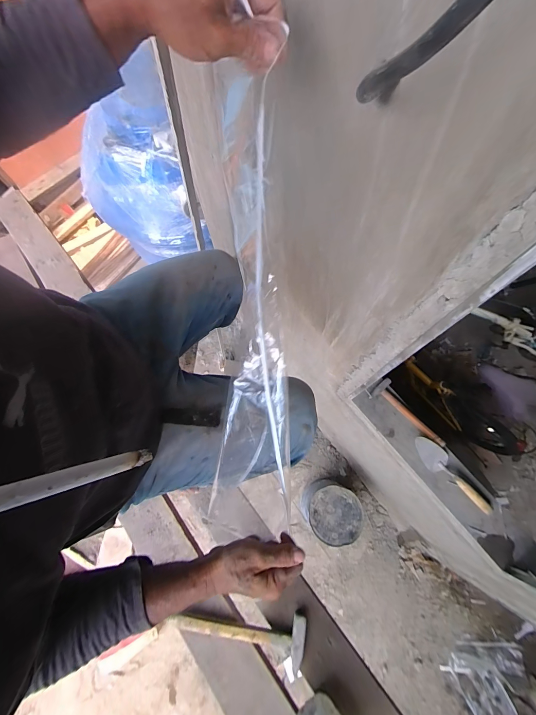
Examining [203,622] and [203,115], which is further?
[203,115]

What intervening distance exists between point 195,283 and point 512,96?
1.634 ft

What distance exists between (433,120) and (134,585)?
0.611 meters

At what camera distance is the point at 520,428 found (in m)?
1.358

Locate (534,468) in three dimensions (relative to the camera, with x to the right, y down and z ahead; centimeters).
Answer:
(159.2, 66.2, 180.4)

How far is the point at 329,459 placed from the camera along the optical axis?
1.869 m

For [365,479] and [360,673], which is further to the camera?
[365,479]

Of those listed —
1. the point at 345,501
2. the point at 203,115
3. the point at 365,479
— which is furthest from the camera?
the point at 365,479

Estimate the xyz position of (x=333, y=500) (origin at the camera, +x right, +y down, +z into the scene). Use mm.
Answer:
(314, 688, 1458)

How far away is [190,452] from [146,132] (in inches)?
52.04

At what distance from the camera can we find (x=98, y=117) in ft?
4.267

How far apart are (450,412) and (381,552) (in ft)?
2.883

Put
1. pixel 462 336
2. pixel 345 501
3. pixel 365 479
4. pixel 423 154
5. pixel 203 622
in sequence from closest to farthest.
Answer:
pixel 423 154 → pixel 203 622 → pixel 345 501 → pixel 365 479 → pixel 462 336

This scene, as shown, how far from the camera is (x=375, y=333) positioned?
0.652 meters

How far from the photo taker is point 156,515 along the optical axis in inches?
28.40

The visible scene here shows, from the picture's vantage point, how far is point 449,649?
156.3 centimetres

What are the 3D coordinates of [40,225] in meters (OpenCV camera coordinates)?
(-0.787, -0.459, 1.047)

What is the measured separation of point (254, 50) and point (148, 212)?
4.092 feet

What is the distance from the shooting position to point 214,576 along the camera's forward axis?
36.7 cm

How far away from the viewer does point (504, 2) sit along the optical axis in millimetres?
212

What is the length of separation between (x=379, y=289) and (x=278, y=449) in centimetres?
33.7

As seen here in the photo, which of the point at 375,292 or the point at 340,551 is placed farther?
the point at 340,551

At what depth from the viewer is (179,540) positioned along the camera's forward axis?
0.697 metres
